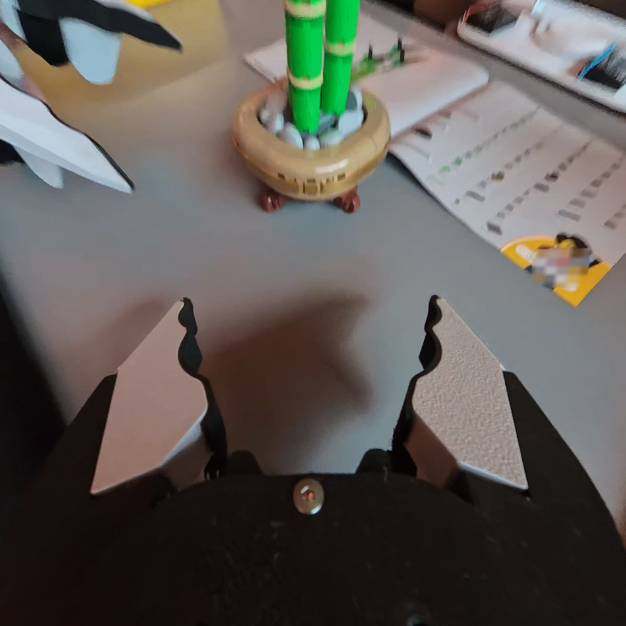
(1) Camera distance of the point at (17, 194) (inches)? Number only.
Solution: 8.0
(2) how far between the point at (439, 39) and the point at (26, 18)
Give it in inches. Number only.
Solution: 15.1
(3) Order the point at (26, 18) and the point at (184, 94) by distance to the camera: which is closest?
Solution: point at (26, 18)
